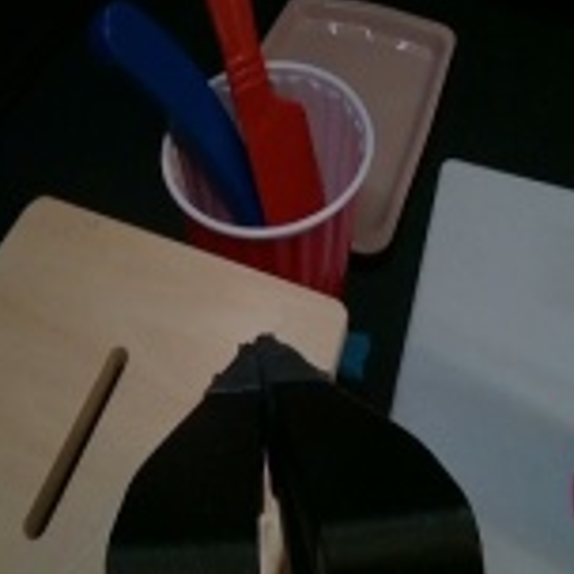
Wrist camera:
**Question:** whats closer to the camera the red cup near (322, 254) or the pink tray near (379, 62)
**Answer:** red cup

**Question:** whats closer to the camera the spot at (356, 88) or the spot at (194, 394)
**Answer:** spot at (194, 394)

**Question:** whats closer to the camera the spot at (152, 92) or the spot at (326, 341)
**Answer:** spot at (326, 341)

**Question:** whats closer to the camera the spot at (564, 77) or the spot at (111, 266)
**Answer:** spot at (111, 266)

**Question:** At what distance from the camera does the spot at (100, 66) appear? [mm]
**Answer:** 507

**Question:** Compute the norm of the vector from the red cup near (322, 254) to the pink tray near (379, 62). [mm]
**Answer:** 268

